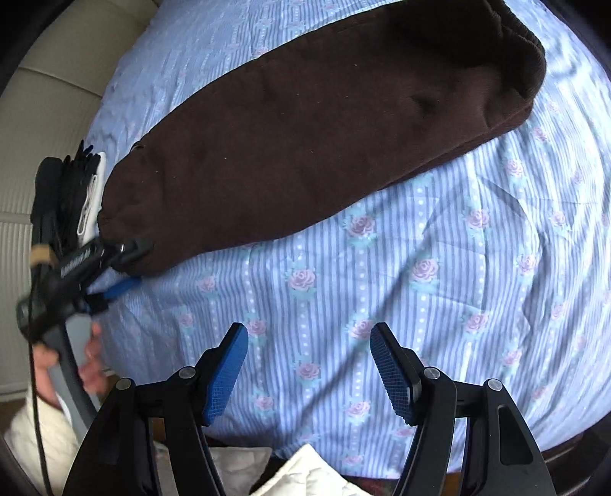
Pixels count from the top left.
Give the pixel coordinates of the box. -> Box not found.
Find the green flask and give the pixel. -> Not in frame.
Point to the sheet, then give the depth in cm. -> (438,267), 17.0 cm
